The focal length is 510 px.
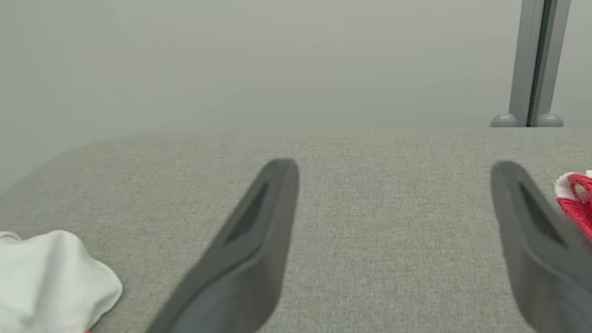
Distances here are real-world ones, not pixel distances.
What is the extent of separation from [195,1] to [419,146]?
42.6 centimetres

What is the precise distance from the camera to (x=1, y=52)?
0.816m

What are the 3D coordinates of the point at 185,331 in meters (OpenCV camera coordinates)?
(-0.014, 0.021, 0.071)

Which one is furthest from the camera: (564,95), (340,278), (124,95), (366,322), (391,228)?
(124,95)

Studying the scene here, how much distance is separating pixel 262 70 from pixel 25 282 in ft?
1.698

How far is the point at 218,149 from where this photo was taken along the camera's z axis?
471 mm

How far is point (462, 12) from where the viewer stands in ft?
2.122

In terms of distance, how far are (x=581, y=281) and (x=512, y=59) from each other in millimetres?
673

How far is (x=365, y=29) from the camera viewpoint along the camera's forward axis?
27.01 inches

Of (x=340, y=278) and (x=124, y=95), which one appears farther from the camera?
(x=124, y=95)

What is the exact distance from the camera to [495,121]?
2.364ft

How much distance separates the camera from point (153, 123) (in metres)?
0.835

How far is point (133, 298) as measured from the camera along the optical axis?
31.5 centimetres

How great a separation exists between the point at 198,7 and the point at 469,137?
442 mm

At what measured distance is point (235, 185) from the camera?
402mm

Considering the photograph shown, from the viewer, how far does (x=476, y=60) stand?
67.8 cm

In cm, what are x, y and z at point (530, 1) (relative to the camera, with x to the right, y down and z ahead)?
(30.9, -22.1, 62.2)

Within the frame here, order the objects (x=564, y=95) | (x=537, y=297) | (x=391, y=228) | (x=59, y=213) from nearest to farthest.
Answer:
(x=537, y=297) → (x=391, y=228) → (x=59, y=213) → (x=564, y=95)

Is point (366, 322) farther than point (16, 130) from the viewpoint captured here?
No

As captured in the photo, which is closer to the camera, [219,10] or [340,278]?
[340,278]

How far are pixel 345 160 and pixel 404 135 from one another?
0.068 m

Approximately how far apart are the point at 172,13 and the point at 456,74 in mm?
401

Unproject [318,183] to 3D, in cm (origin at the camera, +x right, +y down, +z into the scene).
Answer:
(1.8, 1.3, 38.9)
